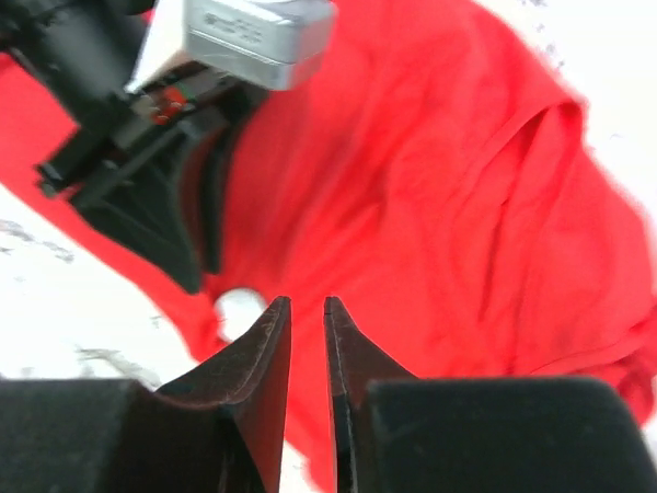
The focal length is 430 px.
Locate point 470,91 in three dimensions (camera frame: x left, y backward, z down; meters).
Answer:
(-0.094, -0.285, -0.103)

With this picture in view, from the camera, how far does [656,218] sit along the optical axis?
0.32 m

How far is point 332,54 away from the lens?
0.30 m

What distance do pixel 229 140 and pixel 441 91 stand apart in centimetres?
15.3

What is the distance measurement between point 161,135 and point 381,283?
19.6cm

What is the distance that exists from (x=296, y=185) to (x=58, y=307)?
0.22m

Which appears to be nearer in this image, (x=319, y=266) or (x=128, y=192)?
(x=128, y=192)

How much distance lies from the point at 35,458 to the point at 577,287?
1.012 ft

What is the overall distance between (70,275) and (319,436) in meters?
0.23

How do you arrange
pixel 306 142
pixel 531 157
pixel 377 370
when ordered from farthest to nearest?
pixel 306 142 > pixel 531 157 > pixel 377 370

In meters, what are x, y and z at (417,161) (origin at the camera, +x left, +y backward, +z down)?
(-0.060, -0.289, -0.057)

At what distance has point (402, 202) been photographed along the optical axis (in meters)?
0.30

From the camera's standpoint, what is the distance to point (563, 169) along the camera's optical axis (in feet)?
0.95

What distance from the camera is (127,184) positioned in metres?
0.20

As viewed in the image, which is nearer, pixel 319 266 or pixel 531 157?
pixel 531 157

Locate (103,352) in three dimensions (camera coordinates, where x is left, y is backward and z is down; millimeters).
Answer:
(180, -340, 85)

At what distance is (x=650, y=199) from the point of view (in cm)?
31.6

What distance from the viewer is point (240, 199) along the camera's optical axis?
0.33 m

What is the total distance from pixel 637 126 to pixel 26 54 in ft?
1.25

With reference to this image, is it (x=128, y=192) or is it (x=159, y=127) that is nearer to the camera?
(x=159, y=127)

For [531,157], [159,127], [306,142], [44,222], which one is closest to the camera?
[159,127]

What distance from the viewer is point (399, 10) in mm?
299

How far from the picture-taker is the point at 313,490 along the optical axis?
1.075 feet
